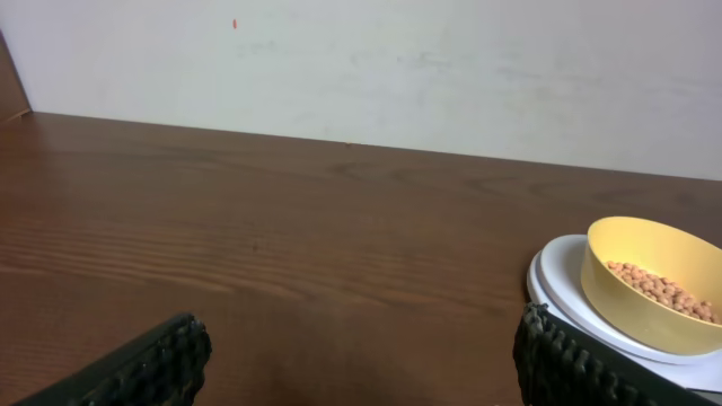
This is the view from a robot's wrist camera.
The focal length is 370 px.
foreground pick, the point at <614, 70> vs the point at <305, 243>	The point at <305, 243>.
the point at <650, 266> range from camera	32 cm.
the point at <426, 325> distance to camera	31 cm.
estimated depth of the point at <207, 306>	30 cm.
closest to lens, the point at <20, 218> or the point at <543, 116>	The point at <20, 218>.
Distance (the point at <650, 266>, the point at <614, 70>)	36 cm.
